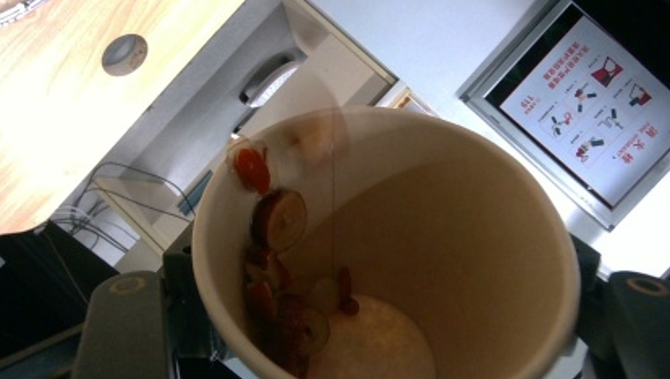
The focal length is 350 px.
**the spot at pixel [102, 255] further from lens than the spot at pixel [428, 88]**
yes

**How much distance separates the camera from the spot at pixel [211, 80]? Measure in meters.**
~1.60 meters

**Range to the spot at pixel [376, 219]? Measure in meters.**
~0.14 meters

